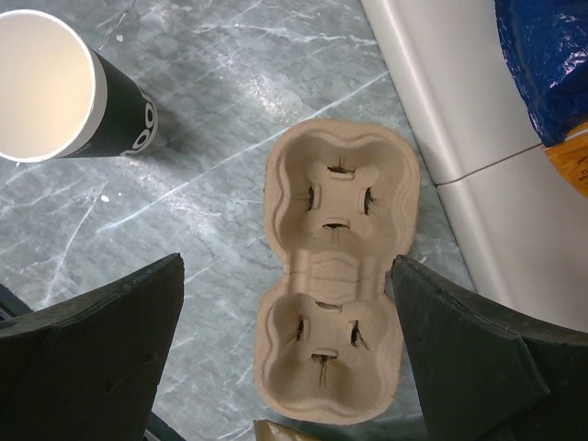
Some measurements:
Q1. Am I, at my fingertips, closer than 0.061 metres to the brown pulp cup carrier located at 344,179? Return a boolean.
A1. False

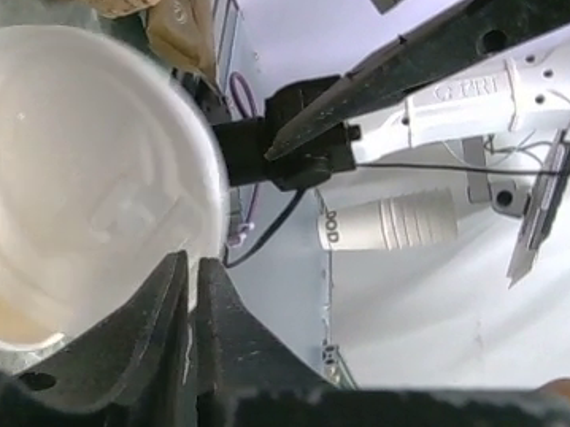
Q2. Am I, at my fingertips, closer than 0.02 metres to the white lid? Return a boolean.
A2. False

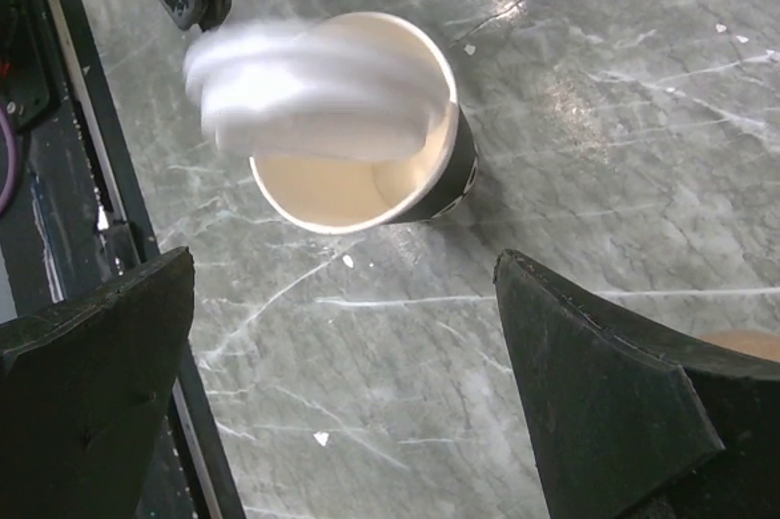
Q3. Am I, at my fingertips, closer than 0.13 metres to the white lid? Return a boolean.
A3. True

